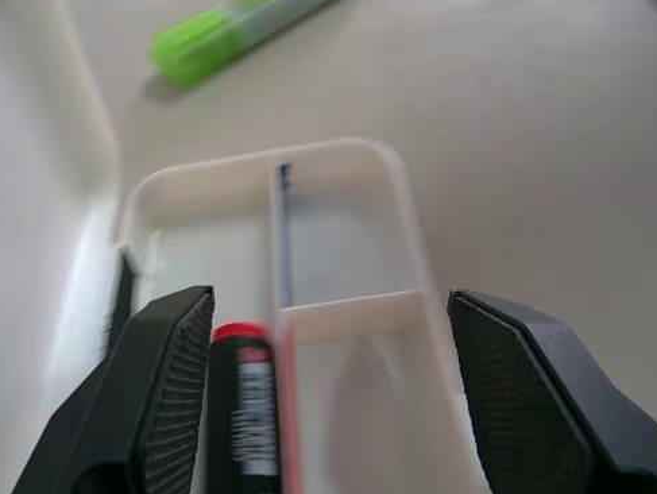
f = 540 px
> How far does the camera sit from the spot at pixel x=7, y=321?
A. 7.3 cm
B. 11.0 cm
B
> Need to know the nearer one: the spot at pixel x=362, y=450 or the spot at pixel x=124, y=346.
A. the spot at pixel x=124, y=346
B. the spot at pixel x=362, y=450
A
> How far back from the lens is the spot at pixel x=598, y=421?
A. 1.9 cm
B. 6.2 cm
C. 1.0 cm
D. 3.4 cm
B
> Say the depth of the spot at pixel x=244, y=276.
A. 8.9 cm
B. 16.1 cm
B
> Determine whether the spot at pixel x=297, y=176 is positioned at a distance of less than 9 cm from the camera.
A. Yes
B. No
B
> Range to the spot at pixel x=383, y=30?
A. 7.5 cm
B. 24.7 cm
C. 13.6 cm
B
